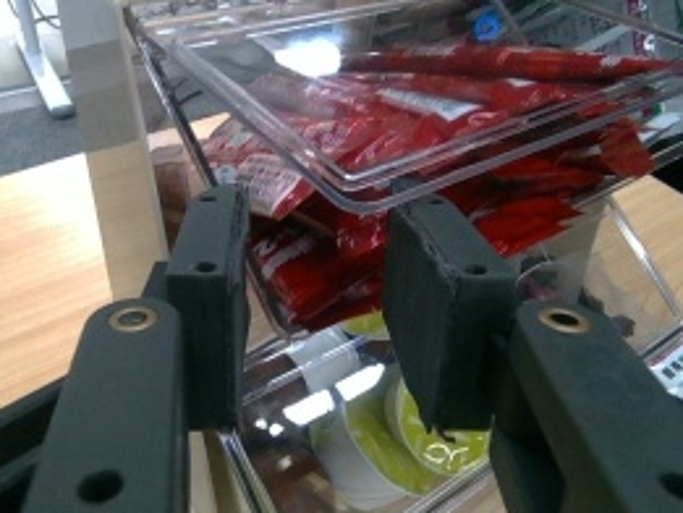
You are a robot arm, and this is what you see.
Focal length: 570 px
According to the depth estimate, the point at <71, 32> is 0.173 meters from the camera.
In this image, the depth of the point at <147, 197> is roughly 0.165 meters.
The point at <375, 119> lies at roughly 0.130 meters from the camera.
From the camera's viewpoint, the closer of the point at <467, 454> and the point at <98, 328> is the point at <98, 328>.
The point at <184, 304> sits 0.078 meters from the camera.
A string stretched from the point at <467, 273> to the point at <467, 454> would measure 0.195 meters.
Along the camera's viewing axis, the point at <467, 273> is 0.080 meters out.
